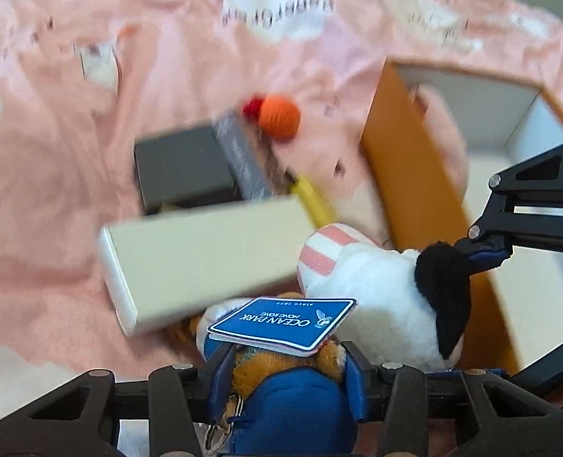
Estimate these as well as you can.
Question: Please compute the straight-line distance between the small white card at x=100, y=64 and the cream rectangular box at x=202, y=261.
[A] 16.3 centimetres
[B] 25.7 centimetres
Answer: B

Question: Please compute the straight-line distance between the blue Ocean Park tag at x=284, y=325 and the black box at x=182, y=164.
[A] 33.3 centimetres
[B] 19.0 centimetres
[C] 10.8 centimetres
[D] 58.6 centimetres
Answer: B

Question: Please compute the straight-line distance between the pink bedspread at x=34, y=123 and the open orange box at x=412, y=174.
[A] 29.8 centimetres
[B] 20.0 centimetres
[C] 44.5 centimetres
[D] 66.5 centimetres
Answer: A

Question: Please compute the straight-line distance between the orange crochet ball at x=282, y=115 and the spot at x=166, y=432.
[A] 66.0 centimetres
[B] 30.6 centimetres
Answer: B

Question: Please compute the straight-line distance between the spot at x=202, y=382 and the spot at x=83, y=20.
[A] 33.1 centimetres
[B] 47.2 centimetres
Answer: B

